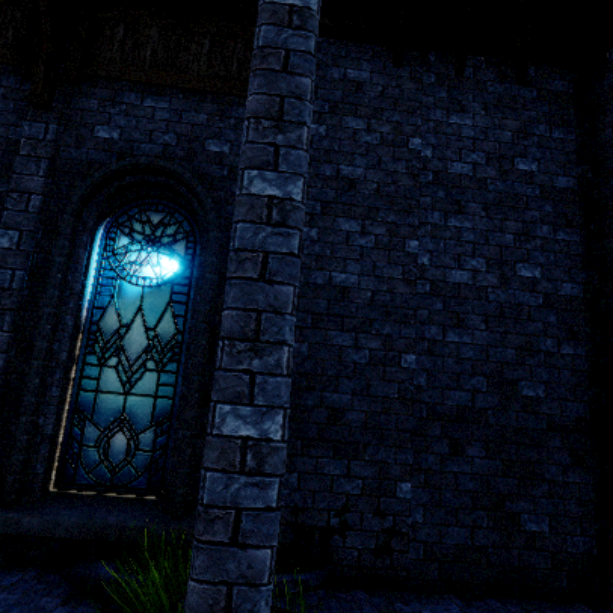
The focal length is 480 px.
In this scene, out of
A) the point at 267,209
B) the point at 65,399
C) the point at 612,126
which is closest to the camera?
the point at 267,209

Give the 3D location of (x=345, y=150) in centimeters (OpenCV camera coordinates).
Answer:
(52, -214, 651)

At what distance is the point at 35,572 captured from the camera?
5.01m

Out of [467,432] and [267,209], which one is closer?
[267,209]

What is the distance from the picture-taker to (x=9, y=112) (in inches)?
236

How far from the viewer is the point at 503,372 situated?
6217 mm

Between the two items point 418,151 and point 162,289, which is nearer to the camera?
point 162,289

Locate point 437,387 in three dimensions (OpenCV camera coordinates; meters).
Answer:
(1.60, 0.98, 6.07)

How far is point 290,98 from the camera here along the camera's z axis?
11.3 feet

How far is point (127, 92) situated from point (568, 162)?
620 centimetres

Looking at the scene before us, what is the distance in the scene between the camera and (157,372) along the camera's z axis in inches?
238

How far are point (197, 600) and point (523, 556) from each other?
4.54 metres

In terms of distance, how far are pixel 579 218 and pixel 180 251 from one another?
5.49m

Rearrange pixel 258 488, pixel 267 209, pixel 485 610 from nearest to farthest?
1. pixel 258 488
2. pixel 267 209
3. pixel 485 610

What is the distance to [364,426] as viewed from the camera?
19.2 ft

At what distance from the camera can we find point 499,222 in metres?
6.61

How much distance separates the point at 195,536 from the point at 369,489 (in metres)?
3.26

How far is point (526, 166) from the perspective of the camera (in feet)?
22.4

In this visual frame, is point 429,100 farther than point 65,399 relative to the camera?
Yes

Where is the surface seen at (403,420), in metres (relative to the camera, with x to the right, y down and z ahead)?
(1.17, 1.36, 5.94)

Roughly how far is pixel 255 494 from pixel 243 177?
205cm

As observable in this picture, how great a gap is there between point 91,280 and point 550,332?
598cm

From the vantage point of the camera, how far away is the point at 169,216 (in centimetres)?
642
